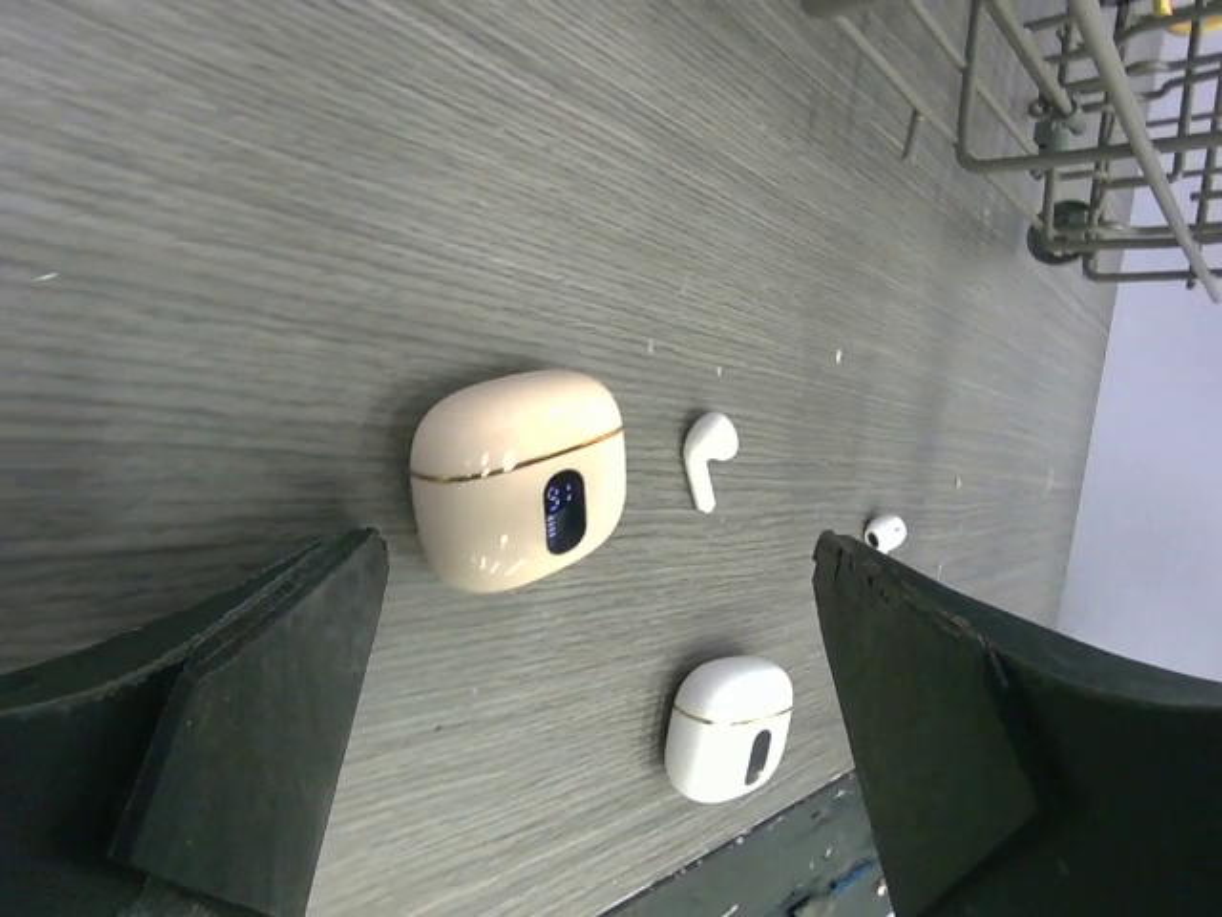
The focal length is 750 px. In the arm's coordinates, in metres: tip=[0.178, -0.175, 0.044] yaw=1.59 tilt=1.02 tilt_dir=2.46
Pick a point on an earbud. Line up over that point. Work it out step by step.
Earbud: at (711, 440)
Going straight down, the gripper lands at: (552, 542)
Offset right in the picture ~ 0.075 m
Offset up in the picture ~ 0.013 m
Picture right, in the arm's axes = (cos(yaw), sin(yaw)) = (cos(1.59), sin(1.59)) = (-0.019, 1.000)
Picture up, in the arm's axes = (-sin(yaw), cos(yaw)) = (-1.000, -0.019)
Move = offset right * picture right + offset up * picture up = 0.075 * (-0.019, 1.000) + 0.013 * (-1.000, -0.019) = (-0.014, 0.075) m
New position = tip + move = (0.178, -0.175) + (-0.014, 0.075) = (0.164, -0.100) m
Distance to move = sqrt((-0.014)**2 + 0.075**2) = 0.076 m
Lined up to begin with (within 0.02 m)? 0.076 >= 0.02, so no
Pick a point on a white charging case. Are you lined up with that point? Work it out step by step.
White charging case: at (728, 730)
Going straight down, the gripper lands at: (552, 542)
Offset right in the picture ~ 0.075 m
Offset up in the picture ~ -0.075 m
Picture right, in the arm's axes = (cos(yaw), sin(yaw)) = (cos(1.59), sin(1.59)) = (-0.019, 1.000)
Picture up, in the arm's axes = (-sin(yaw), cos(yaw)) = (-1.000, -0.019)
Move = offset right * picture right + offset up * picture up = 0.075 * (-0.019, 1.000) + (-0.075) * (-1.000, -0.019) = (0.074, 0.076) m
New position = tip + move = (0.178, -0.175) + (0.074, 0.076) = (0.252, -0.099) m
Distance to move = sqrt(0.074**2 + 0.076**2) = 0.106 m
Lined up (within 0.02 m)? 0.106 >= 0.02, so no
